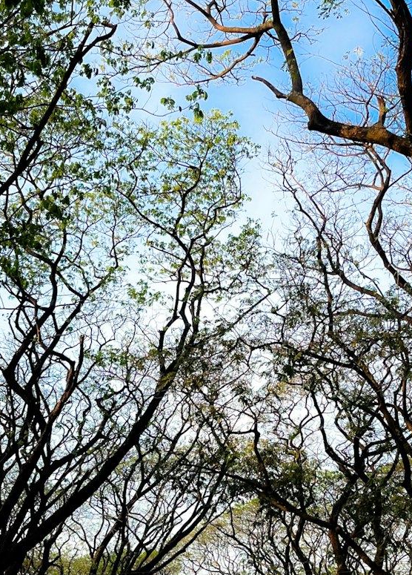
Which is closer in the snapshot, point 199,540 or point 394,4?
point 394,4

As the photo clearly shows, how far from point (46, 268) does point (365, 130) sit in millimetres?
7516

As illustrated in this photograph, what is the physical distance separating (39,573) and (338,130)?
48.2 feet

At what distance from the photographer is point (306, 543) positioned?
2431 centimetres

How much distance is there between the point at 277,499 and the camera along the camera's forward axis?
620 inches

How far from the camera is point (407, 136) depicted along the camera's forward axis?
7355 mm

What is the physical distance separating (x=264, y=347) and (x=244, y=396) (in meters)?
1.76

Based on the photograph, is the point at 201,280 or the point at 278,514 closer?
the point at 201,280

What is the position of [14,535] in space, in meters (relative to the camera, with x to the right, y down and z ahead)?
(-3.76, 4.86, 15.62)

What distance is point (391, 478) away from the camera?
54.1 feet

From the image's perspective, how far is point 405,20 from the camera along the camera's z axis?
23.9 feet

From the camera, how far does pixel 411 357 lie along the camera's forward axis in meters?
14.1

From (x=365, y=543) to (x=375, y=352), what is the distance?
7.09 meters

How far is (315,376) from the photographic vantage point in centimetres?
1499

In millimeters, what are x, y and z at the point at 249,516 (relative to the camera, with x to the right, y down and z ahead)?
(1388, 7303, 25372)

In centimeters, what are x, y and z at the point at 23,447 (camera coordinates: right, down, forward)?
(-359, 314, 1578)

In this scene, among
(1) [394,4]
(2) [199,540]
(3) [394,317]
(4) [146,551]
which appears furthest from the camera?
(2) [199,540]

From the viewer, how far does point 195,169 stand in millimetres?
14590

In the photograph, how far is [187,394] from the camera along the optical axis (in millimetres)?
16870

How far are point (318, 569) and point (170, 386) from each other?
11685 millimetres

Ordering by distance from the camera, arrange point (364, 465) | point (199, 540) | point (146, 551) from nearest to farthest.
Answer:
point (364, 465) → point (146, 551) → point (199, 540)

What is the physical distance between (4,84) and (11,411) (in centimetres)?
956

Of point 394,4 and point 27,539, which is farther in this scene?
point 27,539
